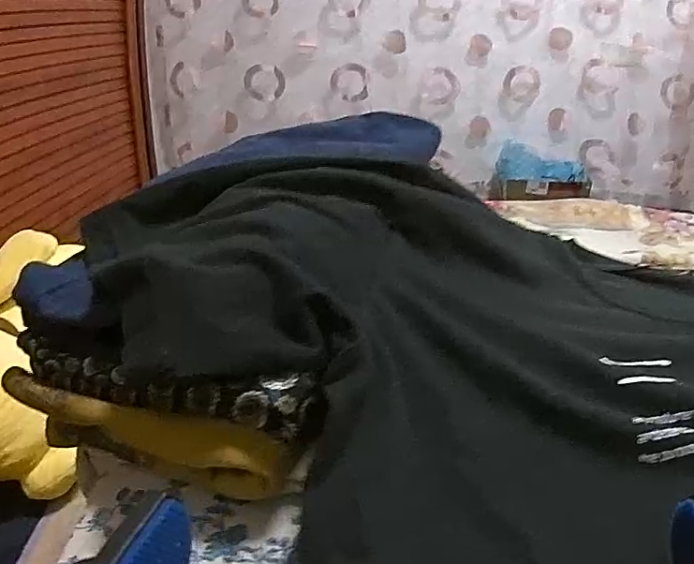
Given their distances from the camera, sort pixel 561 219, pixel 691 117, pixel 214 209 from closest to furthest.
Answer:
1. pixel 214 209
2. pixel 561 219
3. pixel 691 117

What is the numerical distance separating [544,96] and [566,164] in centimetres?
27.5

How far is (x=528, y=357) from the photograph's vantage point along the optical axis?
0.955ft

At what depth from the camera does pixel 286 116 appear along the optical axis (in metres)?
2.125

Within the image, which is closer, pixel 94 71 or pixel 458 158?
pixel 94 71

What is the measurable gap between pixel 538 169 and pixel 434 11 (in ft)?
2.308

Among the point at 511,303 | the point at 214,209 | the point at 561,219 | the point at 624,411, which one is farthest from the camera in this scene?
the point at 561,219

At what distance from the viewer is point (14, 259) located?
640 mm

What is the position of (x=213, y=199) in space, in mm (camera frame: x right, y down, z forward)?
(-75, -46, 313)

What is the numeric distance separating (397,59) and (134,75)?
1.117 m

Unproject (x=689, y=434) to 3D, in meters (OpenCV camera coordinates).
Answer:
(0.161, 0.071, 0.229)

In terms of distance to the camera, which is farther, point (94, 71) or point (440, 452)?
point (94, 71)

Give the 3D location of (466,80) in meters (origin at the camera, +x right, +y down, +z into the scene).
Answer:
(0.425, -0.757, 2.011)

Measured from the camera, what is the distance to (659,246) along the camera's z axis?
122.9cm

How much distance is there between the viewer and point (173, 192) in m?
0.315

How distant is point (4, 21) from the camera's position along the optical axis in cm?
72.3

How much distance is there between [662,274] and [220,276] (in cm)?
33.6

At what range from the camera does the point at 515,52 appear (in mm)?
1948

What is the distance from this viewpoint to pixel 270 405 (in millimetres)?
212

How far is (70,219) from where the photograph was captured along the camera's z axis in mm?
977

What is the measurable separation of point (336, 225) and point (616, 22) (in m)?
2.050

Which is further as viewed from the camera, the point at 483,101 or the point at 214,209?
the point at 483,101

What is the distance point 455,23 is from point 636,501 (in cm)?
203.5
